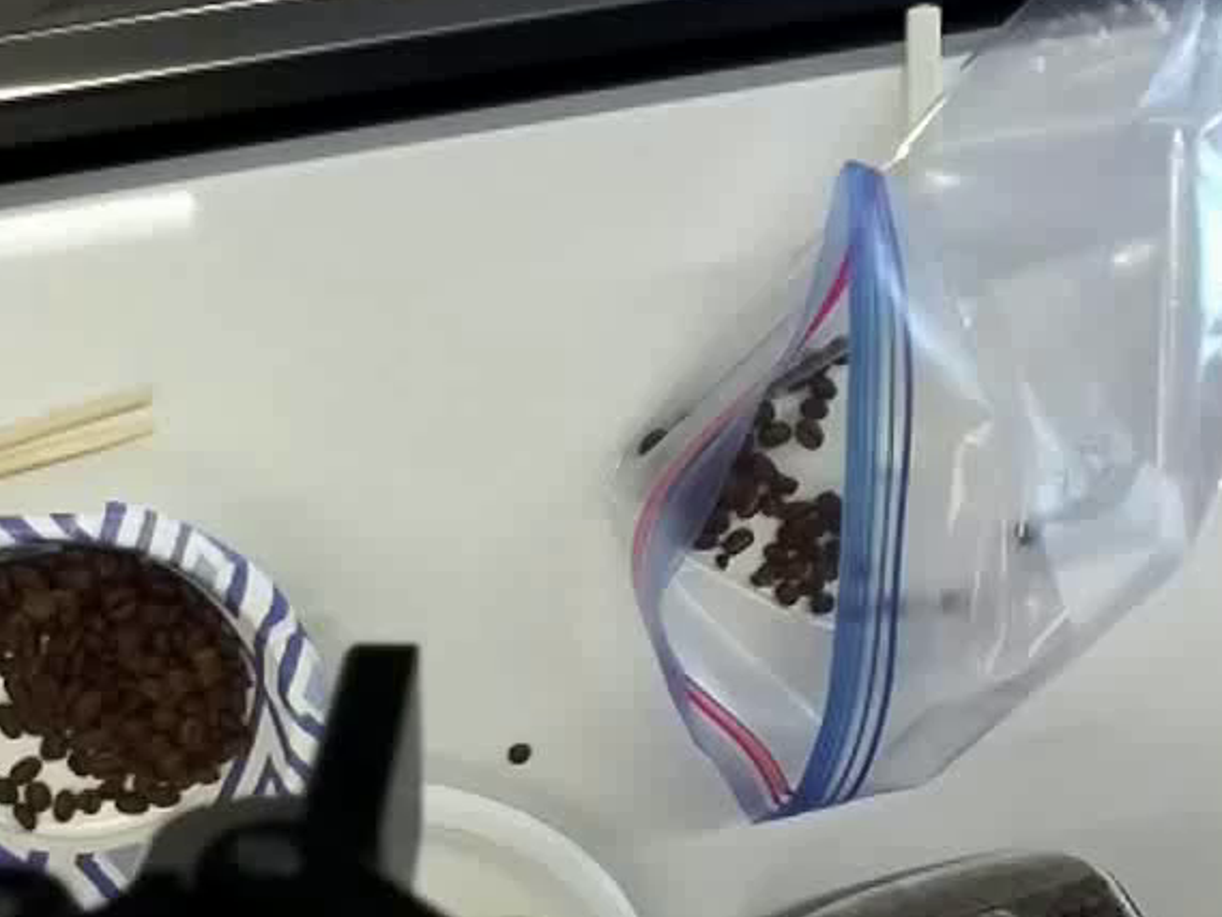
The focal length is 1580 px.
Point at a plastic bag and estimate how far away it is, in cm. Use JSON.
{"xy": [1040, 325], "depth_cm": 45.9}
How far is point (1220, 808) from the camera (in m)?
0.626
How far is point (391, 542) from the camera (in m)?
0.503
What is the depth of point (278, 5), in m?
0.482
